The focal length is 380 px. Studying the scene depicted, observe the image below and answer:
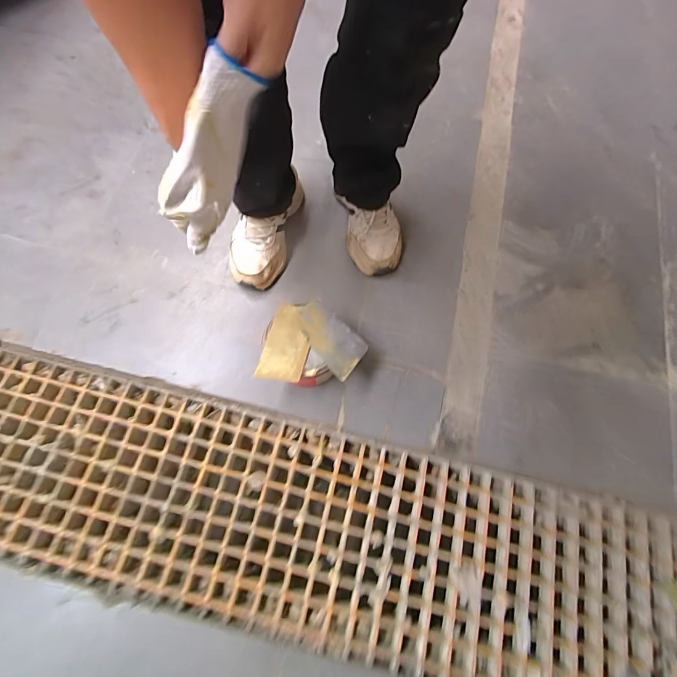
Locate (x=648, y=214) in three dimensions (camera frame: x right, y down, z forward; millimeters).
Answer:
(705, -284, 894)

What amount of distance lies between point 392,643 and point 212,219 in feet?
2.202

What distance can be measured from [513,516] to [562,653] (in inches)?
7.53

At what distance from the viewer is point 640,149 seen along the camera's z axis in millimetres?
956

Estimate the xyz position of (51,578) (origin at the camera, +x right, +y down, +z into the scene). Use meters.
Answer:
(-0.445, 0.372, 0.587)

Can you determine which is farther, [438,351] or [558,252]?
[558,252]

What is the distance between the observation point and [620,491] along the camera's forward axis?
0.664 metres

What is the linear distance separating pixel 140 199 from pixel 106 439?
0.505m

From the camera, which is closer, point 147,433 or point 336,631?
point 336,631

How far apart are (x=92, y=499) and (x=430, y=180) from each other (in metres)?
0.941

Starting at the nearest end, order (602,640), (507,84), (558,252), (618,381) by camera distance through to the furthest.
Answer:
(602,640)
(618,381)
(558,252)
(507,84)

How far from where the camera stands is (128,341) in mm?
711

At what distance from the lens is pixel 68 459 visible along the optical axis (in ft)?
2.151

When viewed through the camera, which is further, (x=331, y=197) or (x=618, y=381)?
(x=331, y=197)

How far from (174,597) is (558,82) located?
138.2 cm

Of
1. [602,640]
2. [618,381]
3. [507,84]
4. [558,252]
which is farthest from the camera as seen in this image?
[507,84]

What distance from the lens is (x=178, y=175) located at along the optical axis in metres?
0.376

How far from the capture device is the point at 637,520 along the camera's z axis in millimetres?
653

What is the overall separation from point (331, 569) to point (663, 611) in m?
0.516

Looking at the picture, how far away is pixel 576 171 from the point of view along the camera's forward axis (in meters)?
0.949

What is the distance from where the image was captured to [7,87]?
0.885 m

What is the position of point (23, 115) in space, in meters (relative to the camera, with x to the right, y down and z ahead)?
(-0.728, -0.516, 0.873)

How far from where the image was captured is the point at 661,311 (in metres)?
0.796
